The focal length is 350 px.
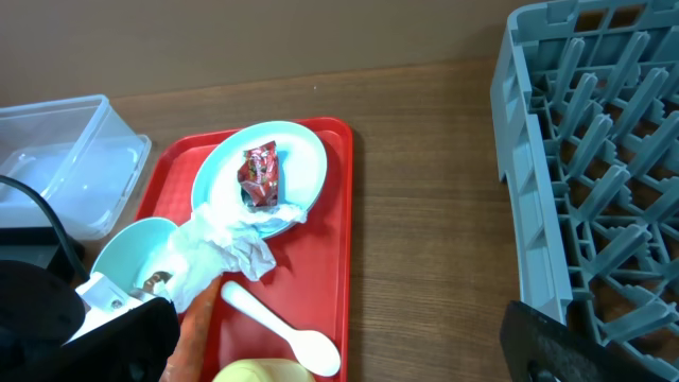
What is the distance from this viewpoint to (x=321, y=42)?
1.658 ft

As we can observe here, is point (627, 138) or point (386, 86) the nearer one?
point (627, 138)

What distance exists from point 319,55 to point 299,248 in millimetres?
303

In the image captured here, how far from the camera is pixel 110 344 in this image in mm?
69

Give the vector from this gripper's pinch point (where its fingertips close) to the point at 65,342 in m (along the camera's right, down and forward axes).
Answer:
(-0.140, 0.044, 0.081)

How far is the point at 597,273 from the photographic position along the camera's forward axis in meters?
0.29

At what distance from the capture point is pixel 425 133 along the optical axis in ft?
1.45

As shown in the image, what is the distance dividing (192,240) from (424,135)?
0.30 m

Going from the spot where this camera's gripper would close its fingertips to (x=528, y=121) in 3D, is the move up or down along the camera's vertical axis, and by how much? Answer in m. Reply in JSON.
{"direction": "up", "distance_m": 0.093}

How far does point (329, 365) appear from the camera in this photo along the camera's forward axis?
1.006 ft

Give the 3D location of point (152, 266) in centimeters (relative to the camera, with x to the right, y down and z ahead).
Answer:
(-22.7, 9.5, 42.2)

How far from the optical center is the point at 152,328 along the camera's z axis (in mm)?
83

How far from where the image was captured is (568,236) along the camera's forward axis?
0.32 m

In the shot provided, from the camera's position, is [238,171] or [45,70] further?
[45,70]

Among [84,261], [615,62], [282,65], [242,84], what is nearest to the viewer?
[615,62]

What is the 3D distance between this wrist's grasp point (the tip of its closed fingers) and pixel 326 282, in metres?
0.28

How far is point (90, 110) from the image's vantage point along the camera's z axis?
500 mm

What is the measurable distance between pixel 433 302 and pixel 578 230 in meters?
0.15

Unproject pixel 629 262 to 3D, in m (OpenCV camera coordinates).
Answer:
(0.259, 0.064, 0.300)

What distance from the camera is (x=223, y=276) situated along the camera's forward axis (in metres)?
0.39

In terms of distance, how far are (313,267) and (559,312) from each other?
9.08 inches

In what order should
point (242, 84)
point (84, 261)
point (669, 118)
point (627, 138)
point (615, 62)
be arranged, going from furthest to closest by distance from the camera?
point (242, 84), point (84, 261), point (615, 62), point (627, 138), point (669, 118)

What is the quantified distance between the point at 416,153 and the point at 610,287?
0.23m

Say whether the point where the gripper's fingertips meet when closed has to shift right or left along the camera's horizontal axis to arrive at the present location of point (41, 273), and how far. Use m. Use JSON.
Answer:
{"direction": "left", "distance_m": 0.174}

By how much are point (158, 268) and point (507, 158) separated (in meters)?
0.41

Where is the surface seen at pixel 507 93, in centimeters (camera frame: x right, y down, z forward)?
(18.3, -10.3, 36.5)

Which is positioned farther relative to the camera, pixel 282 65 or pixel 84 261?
pixel 282 65
